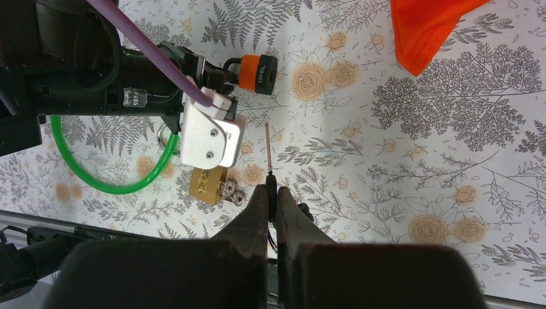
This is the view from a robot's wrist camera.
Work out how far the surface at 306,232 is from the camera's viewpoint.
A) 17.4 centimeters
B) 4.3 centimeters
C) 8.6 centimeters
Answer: C)
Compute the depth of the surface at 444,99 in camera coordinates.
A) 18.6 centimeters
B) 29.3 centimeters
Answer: B)
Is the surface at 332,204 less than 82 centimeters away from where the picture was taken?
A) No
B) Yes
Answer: B)
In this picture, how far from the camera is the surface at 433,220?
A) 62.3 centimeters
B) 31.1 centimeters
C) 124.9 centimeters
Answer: B)
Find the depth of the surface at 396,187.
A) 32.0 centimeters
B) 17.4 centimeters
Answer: A)
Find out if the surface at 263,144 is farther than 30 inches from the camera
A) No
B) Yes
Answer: A)
